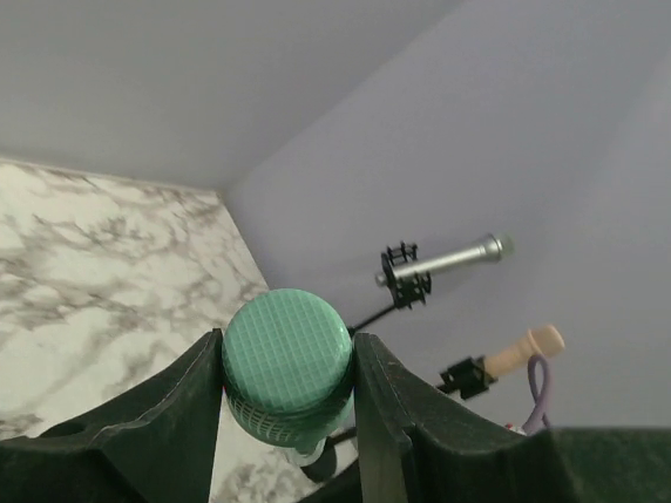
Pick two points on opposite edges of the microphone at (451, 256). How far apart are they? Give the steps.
True span ≈ 22.7 cm
Edges: (377, 273), (512, 243)
Span in pixels = √((512 − 377)² + (273 − 243)²) = 138 px
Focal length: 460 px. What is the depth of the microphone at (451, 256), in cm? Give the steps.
Depth = focal length × true span ÷ span in pixels = 460 × 22.7 ÷ 138 = 75.7 cm
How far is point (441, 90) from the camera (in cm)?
83.6
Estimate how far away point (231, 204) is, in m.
1.034
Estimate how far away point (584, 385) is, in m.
0.786
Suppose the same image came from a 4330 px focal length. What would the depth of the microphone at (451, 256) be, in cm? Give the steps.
Depth = focal length × true span ÷ span in pixels = 4330 × 22.7 ÷ 138 = 712.3 cm
